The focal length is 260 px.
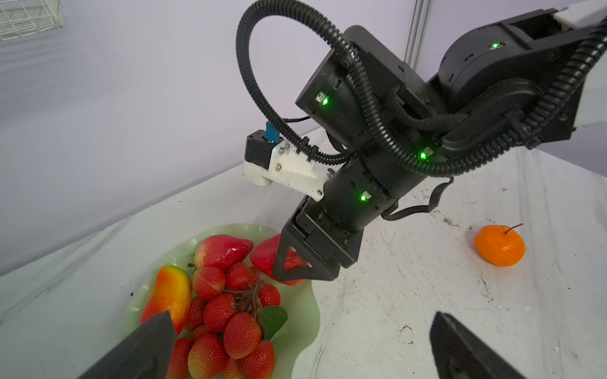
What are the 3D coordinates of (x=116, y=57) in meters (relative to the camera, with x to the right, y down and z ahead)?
(-0.286, -0.189, 0.396)

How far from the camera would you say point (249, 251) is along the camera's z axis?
0.364 metres

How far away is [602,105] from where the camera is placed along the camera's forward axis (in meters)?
0.140

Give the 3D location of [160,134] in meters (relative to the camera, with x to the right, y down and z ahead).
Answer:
(-0.269, -0.098, 0.490)

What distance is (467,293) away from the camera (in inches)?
14.73

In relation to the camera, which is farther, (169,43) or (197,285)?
(169,43)

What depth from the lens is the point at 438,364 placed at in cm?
9.4

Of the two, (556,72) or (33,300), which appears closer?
(556,72)

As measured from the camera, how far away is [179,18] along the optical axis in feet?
1.369

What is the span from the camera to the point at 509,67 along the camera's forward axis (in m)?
0.141

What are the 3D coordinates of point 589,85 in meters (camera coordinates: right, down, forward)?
(0.152, -0.052, 0.136)

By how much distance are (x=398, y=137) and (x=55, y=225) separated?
0.583m

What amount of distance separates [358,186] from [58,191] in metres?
0.506

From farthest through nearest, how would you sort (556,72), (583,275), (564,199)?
(564,199) > (583,275) > (556,72)

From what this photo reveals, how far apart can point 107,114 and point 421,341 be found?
0.561 metres

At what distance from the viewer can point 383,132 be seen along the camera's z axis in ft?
0.581

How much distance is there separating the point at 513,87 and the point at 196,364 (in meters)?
0.338

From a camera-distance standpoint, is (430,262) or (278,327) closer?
(278,327)

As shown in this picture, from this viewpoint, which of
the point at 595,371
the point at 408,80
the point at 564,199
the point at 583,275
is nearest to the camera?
the point at 408,80

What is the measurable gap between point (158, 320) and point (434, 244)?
1.433ft

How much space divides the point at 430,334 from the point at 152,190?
0.566 meters

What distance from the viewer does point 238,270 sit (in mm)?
336

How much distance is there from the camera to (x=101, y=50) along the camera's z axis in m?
0.382
